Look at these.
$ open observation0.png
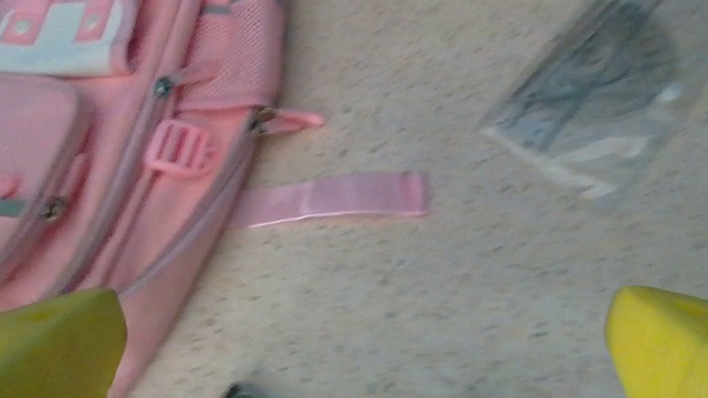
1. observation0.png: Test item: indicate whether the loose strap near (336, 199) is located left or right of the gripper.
Left.
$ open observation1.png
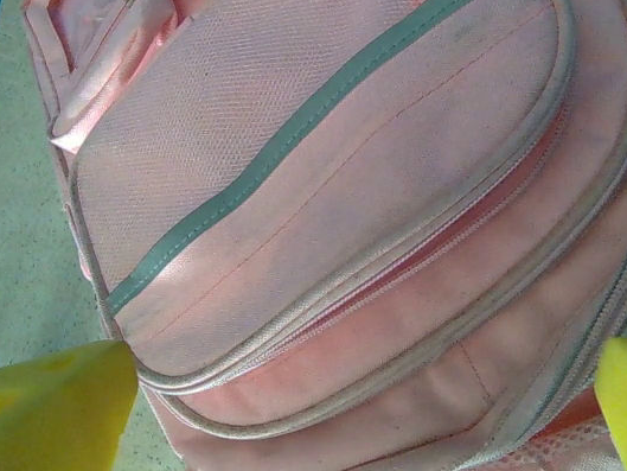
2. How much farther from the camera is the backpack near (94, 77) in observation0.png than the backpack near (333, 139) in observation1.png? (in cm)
15cm.
